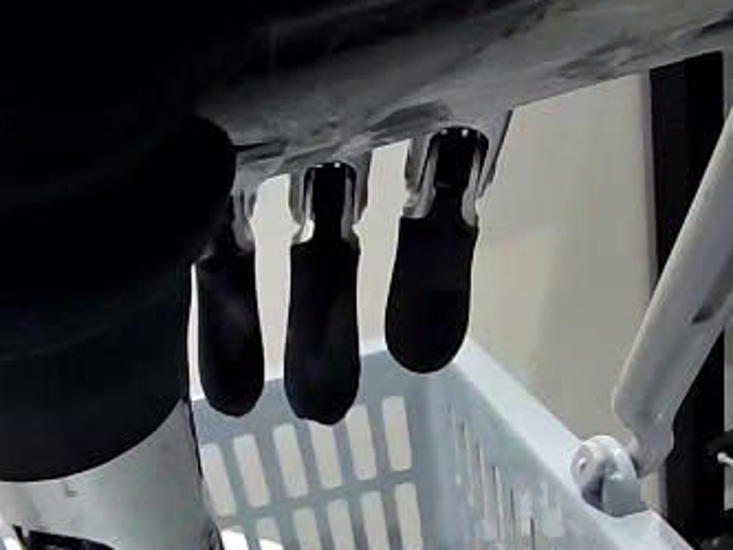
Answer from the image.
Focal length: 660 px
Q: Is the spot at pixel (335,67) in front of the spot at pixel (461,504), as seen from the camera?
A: yes
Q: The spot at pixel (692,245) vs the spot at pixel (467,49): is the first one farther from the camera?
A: yes
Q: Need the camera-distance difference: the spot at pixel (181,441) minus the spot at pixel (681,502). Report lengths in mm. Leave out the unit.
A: -719
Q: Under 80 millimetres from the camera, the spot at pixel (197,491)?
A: no
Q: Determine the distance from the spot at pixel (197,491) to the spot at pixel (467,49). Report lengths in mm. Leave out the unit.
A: 80
